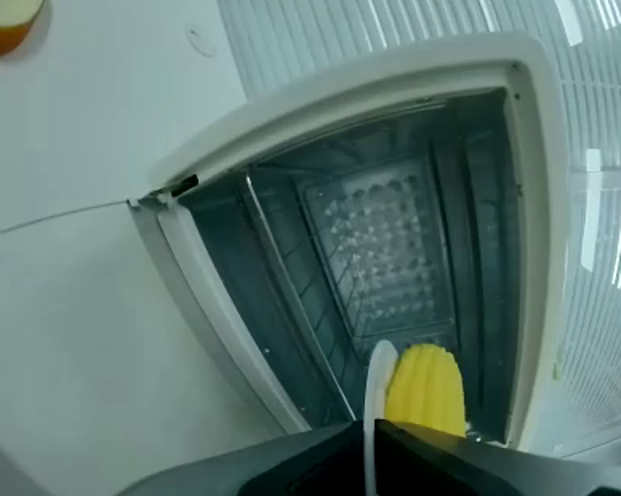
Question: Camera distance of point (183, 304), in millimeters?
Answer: Its depth is about 184 millimeters.

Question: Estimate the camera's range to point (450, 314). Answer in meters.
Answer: The camera is 0.370 meters from point (450, 314).

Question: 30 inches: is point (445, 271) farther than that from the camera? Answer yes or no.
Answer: no

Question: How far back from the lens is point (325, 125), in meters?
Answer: That's 0.133 meters.

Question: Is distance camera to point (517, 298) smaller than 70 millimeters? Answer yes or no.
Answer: no

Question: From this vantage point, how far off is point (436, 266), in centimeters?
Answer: 35.9 centimeters from the camera.

